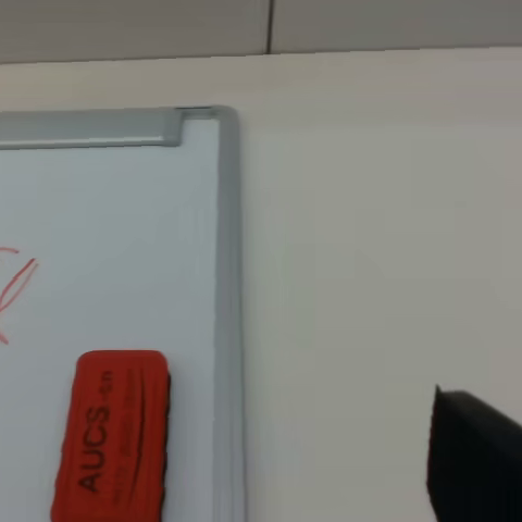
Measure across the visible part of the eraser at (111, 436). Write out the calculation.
Physical size ≈ 5.8 cm
Opposite edges: (65, 433), (166, 440)
Size in pixels = √((166 - 65)² + (440 - 433)²) = 101 px
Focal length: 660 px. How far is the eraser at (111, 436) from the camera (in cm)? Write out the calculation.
Distance from the camera = focal length × physical size / size in pixels = 660 × 5.8 / 101 = 37.9 cm
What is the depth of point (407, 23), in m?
0.632
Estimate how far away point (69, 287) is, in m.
0.476
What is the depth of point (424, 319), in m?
0.438
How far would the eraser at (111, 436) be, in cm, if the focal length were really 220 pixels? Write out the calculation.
Distance from the camera = focal length × physical size / size in pixels = 220 × 5.8 / 101 = 12.6 cm
